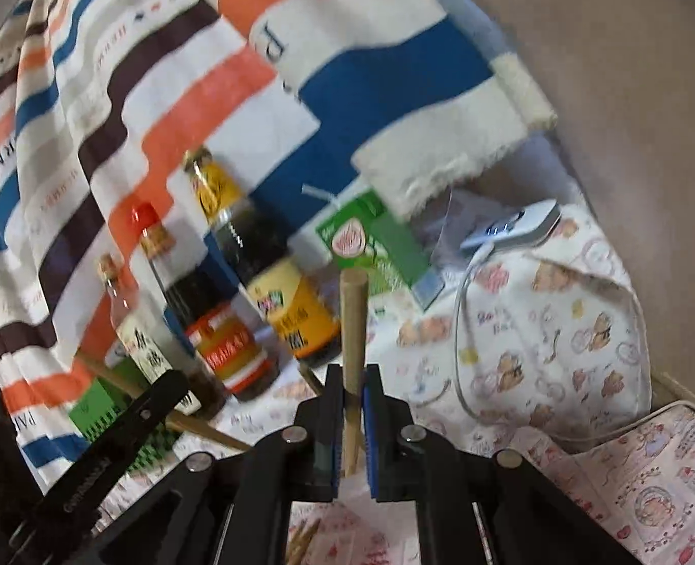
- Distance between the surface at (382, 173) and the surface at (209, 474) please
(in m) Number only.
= 0.182
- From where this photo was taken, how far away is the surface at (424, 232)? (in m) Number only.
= 0.323
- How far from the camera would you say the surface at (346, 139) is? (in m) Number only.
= 0.193
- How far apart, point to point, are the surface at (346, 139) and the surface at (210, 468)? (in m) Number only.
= 0.196
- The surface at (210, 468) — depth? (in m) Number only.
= 0.062
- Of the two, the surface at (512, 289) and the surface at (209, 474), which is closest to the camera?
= surface at (209, 474)
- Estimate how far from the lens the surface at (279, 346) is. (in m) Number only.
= 0.383
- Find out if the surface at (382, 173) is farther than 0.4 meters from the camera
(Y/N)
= N
